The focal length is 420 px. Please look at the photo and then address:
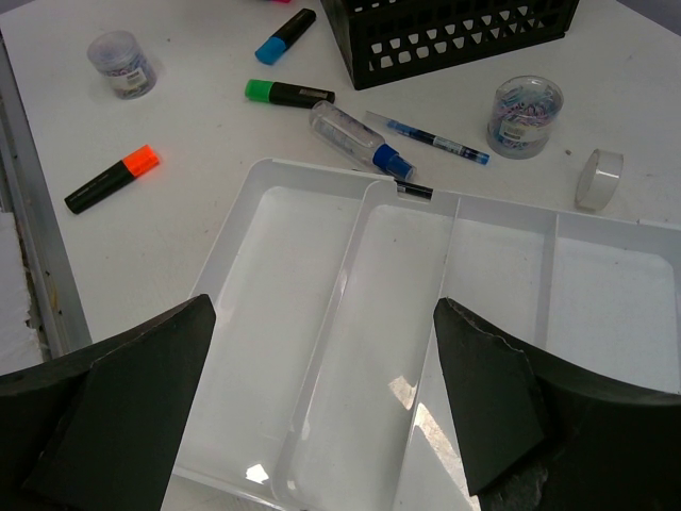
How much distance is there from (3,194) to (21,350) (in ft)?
0.71

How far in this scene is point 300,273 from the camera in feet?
1.24

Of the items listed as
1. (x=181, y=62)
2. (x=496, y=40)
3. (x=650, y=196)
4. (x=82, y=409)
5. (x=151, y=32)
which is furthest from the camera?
(x=151, y=32)

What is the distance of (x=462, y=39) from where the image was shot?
0.50m

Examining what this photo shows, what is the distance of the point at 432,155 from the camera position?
428 millimetres

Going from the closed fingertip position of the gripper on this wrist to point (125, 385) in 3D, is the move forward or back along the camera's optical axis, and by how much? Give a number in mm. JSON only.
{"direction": "back", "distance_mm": 59}

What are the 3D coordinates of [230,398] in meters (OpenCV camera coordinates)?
(-0.088, 0.109, 0.332)

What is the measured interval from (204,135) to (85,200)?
14.5cm

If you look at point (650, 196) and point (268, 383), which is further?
point (650, 196)

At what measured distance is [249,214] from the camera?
403 millimetres

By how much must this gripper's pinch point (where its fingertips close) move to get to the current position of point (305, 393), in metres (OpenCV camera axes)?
(-0.021, 0.085, 0.173)

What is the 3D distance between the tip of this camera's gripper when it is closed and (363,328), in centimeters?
20.3

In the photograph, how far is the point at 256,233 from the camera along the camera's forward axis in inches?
15.85

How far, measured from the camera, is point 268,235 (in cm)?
40.1

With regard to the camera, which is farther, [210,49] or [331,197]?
[210,49]

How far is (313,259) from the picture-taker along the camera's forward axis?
383mm

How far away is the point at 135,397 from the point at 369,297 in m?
0.27

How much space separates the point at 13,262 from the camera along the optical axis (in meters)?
0.42

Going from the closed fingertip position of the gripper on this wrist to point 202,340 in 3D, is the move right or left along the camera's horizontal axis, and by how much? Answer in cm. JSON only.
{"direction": "left", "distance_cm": 4.1}

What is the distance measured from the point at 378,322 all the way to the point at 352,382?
54 mm

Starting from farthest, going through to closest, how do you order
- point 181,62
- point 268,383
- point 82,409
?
point 181,62
point 268,383
point 82,409

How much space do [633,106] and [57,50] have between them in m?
0.74

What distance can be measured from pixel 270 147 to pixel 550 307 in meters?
0.32

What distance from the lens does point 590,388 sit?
7.2 cm

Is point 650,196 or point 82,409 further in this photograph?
point 650,196

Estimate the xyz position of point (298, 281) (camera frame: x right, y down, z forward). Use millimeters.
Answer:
(-38, 18, 374)

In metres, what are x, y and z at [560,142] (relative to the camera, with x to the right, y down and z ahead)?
(0.222, -0.121, 0.419)
